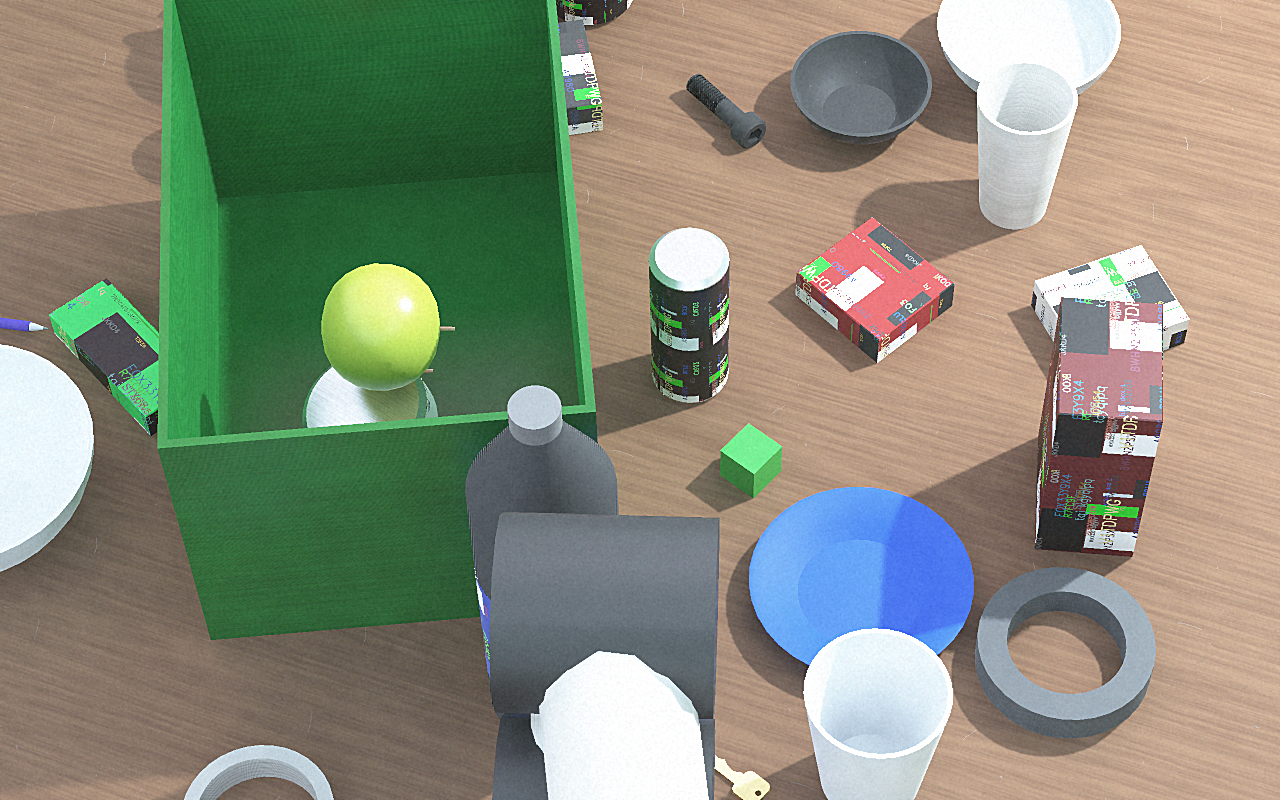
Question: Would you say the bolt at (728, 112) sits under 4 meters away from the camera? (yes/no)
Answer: Yes

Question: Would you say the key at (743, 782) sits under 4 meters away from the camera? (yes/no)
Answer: Yes

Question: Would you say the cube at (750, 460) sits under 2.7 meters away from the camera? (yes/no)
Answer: Yes

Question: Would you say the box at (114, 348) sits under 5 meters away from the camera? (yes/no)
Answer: Yes

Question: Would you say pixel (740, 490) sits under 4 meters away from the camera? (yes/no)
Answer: Yes

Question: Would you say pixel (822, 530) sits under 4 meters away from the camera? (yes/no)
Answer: Yes

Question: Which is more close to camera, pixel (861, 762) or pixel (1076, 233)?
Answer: Pixel (861, 762)

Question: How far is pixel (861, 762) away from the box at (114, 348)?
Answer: Approximately 0.62 meters

